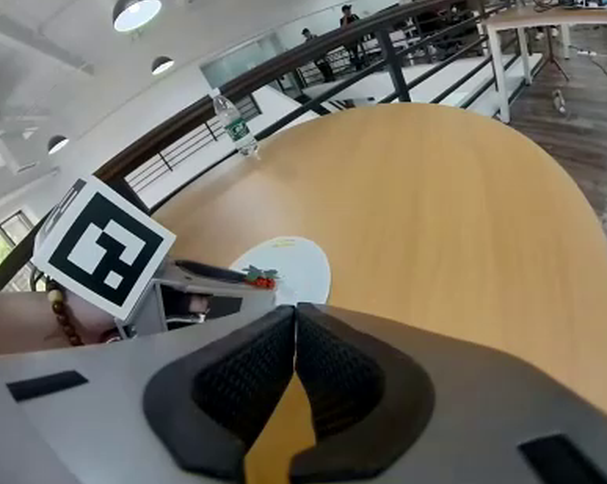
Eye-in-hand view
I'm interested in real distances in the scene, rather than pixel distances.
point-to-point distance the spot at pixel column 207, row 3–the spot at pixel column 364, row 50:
3.88 meters
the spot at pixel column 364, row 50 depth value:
3.51 meters
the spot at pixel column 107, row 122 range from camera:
4.00 meters
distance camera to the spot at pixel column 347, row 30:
0.76 meters
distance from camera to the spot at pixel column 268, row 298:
0.23 meters
